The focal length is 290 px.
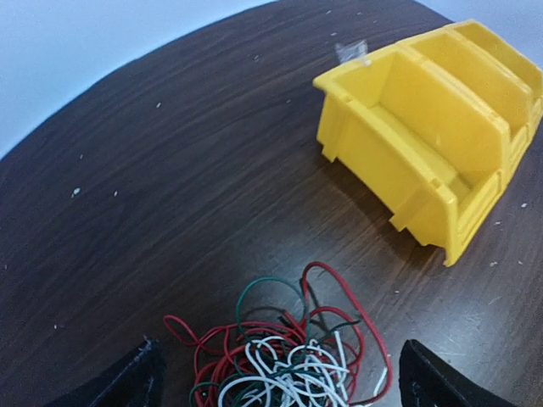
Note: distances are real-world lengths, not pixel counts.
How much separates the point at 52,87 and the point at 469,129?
0.53m

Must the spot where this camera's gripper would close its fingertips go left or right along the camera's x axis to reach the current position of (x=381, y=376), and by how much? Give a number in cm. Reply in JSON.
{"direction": "right", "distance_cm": 7.8}

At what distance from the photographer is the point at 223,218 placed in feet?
0.80

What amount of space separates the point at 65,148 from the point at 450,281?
0.44m

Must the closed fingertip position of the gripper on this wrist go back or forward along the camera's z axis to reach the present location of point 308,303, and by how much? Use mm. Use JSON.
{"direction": "forward", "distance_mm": 119}

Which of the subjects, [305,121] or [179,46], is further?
[179,46]

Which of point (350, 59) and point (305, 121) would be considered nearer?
point (350, 59)

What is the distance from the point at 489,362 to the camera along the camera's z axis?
0.598ft

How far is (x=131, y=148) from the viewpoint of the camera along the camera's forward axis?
27.8 centimetres

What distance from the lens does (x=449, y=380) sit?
61 mm

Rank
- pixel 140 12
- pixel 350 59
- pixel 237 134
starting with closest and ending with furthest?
pixel 350 59 → pixel 237 134 → pixel 140 12

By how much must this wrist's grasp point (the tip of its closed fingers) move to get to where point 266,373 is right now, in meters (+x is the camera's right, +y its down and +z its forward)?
(-0.009, 0.053, 0.075)

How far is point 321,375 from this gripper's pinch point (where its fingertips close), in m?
0.10

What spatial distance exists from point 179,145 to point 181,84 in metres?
0.10

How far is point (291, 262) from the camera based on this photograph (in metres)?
0.23

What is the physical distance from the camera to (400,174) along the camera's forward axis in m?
0.20

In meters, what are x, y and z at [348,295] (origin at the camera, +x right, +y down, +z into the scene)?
(0.055, 0.066, 0.215)

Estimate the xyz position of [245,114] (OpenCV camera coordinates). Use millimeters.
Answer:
(-36, -105, 296)

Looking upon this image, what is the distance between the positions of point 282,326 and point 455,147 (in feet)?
0.79

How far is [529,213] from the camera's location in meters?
0.25

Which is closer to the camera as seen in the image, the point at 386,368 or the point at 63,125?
the point at 386,368

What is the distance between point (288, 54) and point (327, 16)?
0.497 feet

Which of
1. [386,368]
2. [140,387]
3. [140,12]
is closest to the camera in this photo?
[140,387]

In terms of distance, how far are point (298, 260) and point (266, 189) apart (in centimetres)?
7.1

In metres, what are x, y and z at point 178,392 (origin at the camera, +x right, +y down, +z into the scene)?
(-0.076, 0.137, 0.180)

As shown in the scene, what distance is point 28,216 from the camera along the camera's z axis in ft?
0.79

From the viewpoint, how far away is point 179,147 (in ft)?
0.91
